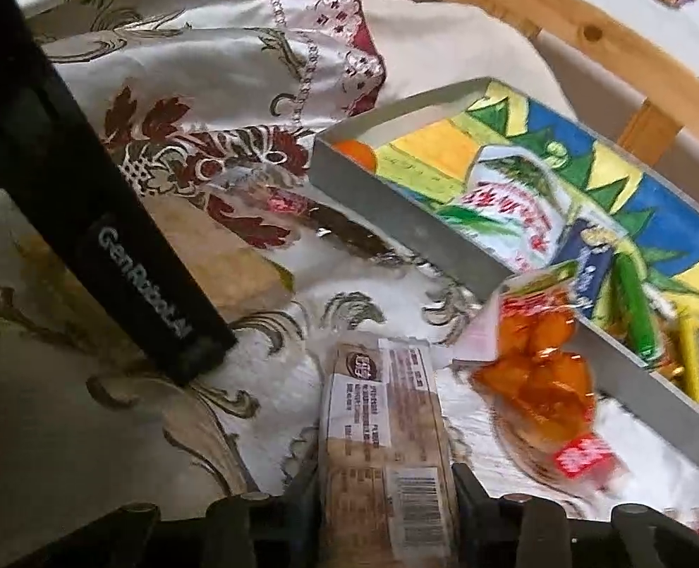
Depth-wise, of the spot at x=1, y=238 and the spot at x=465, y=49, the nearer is the spot at x=1, y=238.
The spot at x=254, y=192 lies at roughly 30.4 centimeters from the camera.
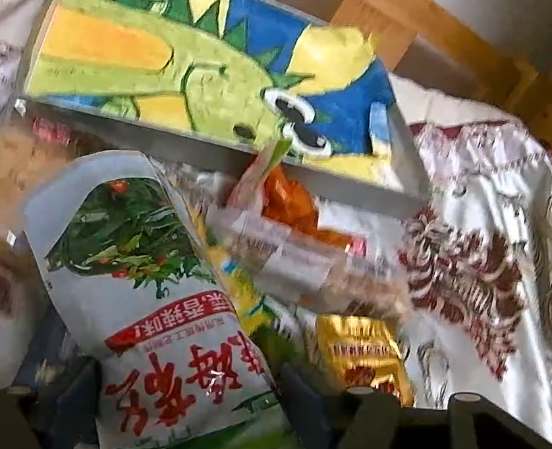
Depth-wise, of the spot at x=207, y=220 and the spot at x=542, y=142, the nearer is the spot at x=207, y=220.
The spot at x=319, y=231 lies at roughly 33.6 centimeters from the camera.
